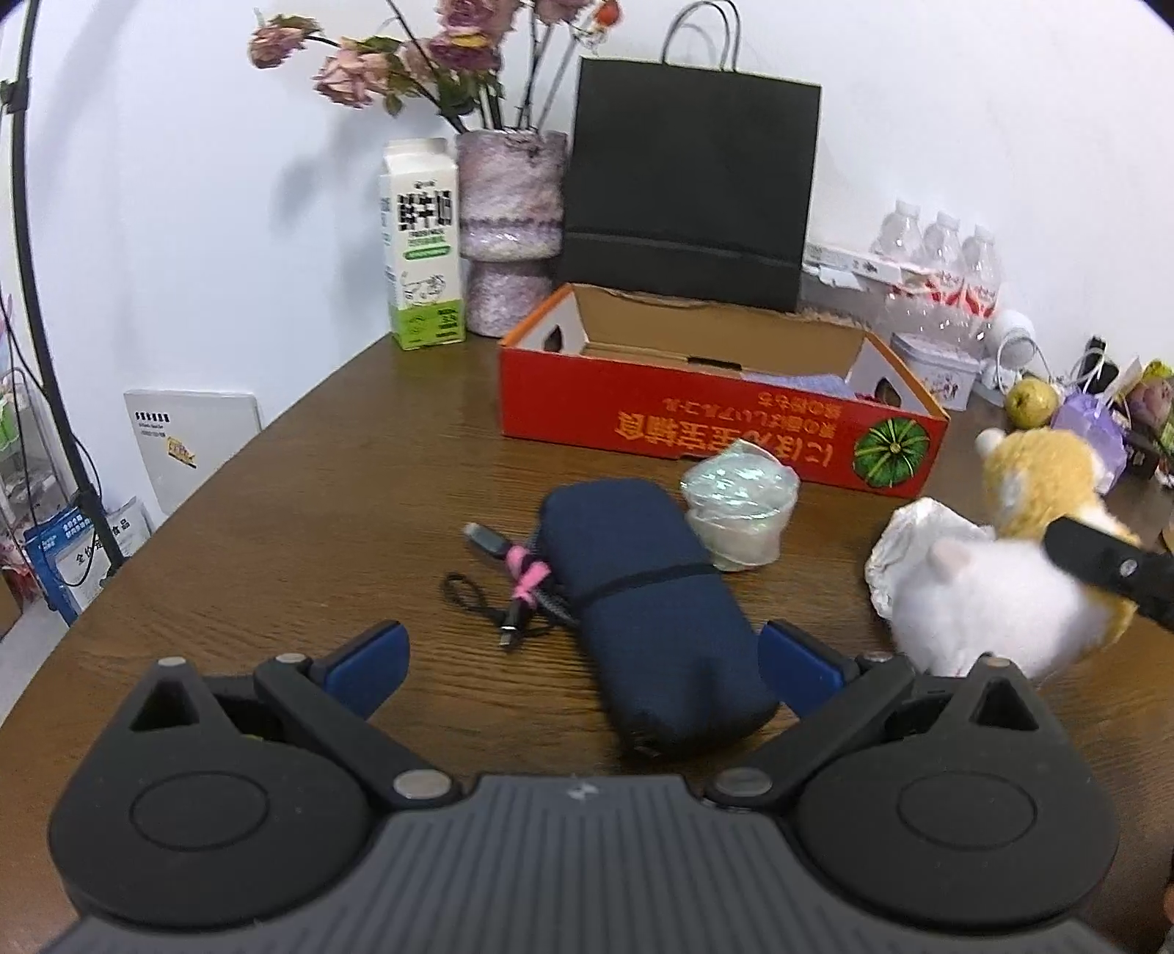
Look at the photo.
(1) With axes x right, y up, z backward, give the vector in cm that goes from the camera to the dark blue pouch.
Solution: (3.4, -6.0, -20.5)
